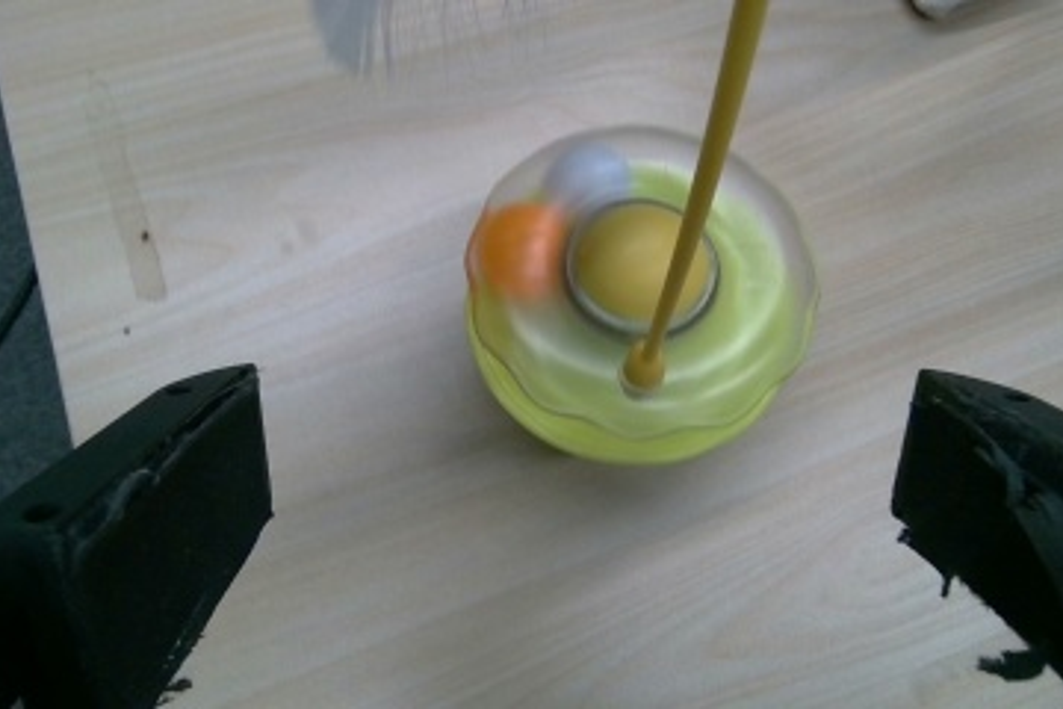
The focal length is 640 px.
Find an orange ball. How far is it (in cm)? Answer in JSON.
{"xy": [515, 255], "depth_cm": 15.7}
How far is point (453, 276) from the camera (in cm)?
21.2
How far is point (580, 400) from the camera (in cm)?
15.1
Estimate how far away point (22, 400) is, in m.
0.817
